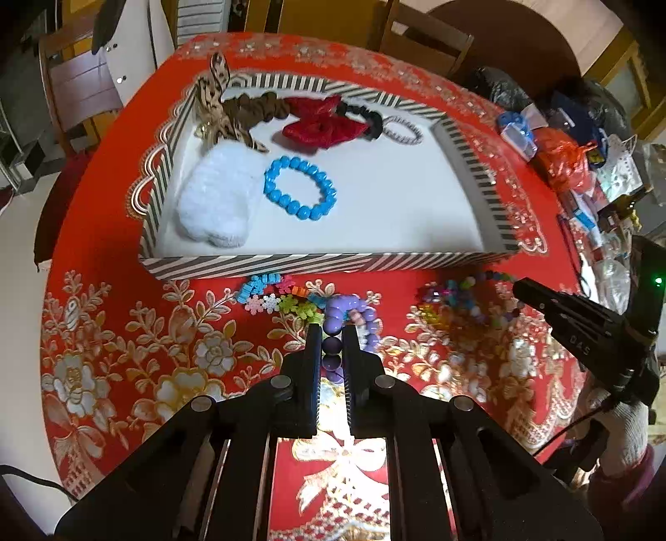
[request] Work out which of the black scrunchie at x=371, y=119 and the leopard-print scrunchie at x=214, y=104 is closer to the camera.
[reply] The nearer one is the leopard-print scrunchie.
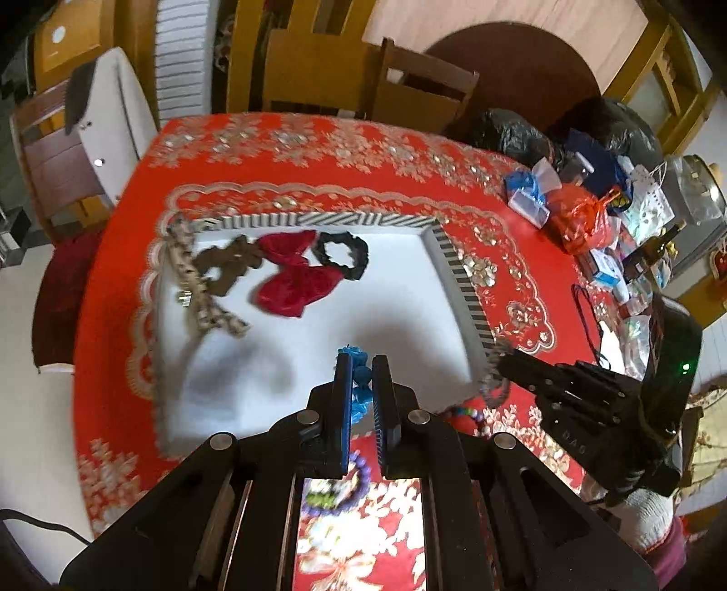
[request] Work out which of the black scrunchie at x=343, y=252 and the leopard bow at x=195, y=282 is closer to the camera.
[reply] The nearer one is the leopard bow.
